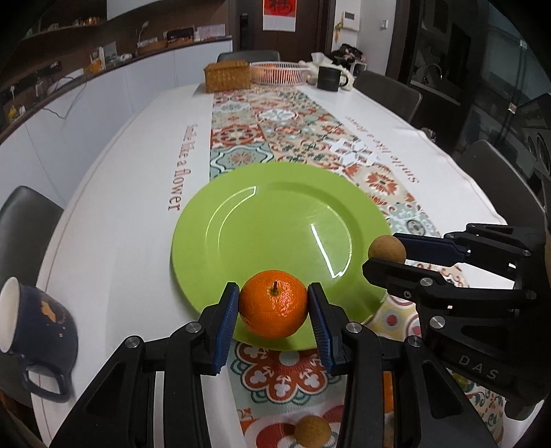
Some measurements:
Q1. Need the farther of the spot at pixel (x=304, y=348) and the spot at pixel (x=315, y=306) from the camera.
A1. The spot at pixel (x=304, y=348) sits farther back.

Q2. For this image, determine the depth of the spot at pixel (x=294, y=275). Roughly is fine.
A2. Roughly 187 mm.

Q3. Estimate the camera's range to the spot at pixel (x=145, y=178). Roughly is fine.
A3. That's 284 mm.

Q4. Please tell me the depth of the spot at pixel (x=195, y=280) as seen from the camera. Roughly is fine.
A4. About 166 mm.

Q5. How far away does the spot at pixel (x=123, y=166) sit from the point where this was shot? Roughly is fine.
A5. That's 312 mm.

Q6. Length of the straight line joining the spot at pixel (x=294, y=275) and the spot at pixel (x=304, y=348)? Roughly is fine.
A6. It comes to 70 mm.

